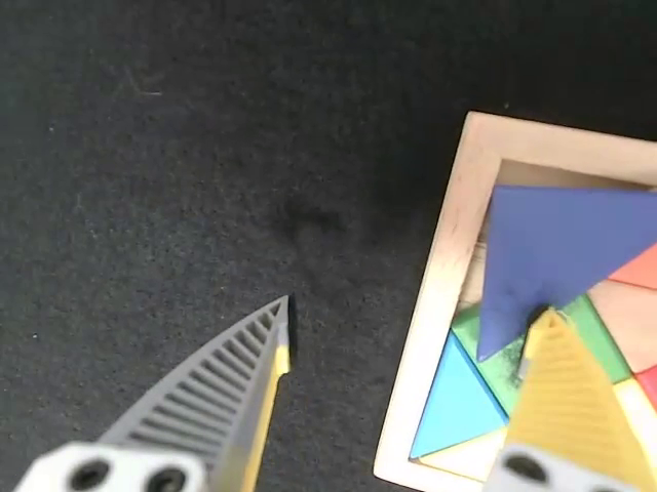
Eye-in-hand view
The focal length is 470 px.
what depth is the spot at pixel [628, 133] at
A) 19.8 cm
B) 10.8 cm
B
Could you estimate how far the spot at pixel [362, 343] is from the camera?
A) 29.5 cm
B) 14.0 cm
B
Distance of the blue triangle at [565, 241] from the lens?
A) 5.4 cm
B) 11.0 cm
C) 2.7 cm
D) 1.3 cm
B
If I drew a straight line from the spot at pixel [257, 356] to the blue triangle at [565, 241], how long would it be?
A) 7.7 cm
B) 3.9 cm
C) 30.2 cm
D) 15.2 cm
A
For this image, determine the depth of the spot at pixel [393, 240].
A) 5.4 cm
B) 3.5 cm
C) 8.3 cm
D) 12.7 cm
D
